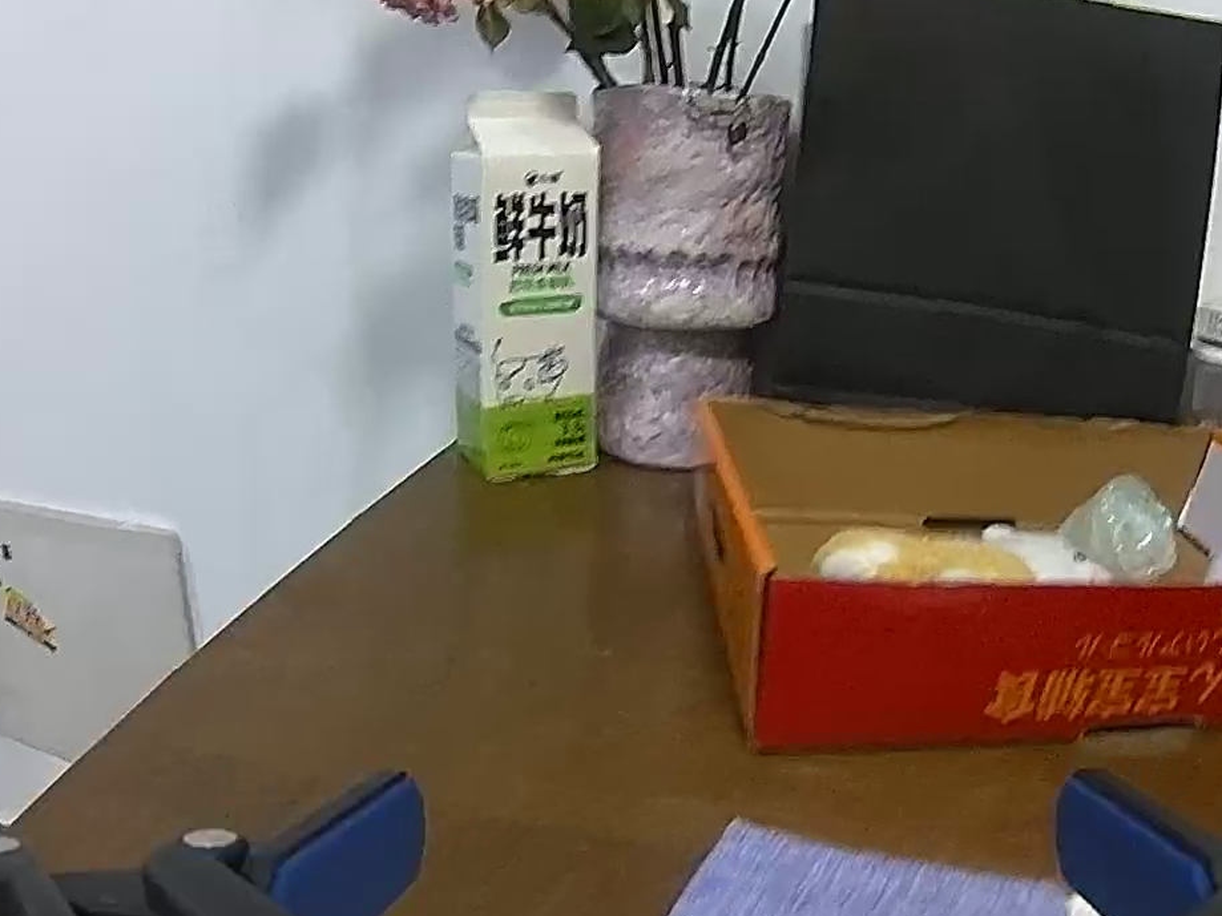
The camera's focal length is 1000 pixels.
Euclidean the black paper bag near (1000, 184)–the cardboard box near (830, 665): 35.1cm
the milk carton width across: 8.3cm
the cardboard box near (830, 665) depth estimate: 33.8cm
